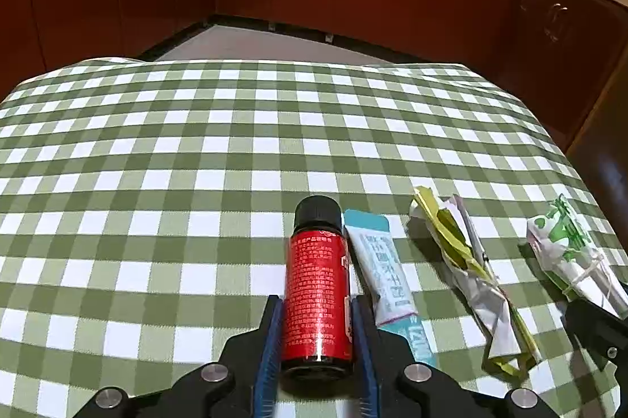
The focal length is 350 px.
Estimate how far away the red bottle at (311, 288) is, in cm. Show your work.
Real size ≈ 2.2 cm
Edge pixels: (285, 288), (349, 289)
Size in pixels = sqrt((349 - 285)^2 + (289 - 288)^2) = 64 px
Depth = focal length * real size / size in pixels = 350 * 2.2 / 64 = 12.0 cm
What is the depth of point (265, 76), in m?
0.242
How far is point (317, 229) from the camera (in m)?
0.131
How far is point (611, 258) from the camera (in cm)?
17.1
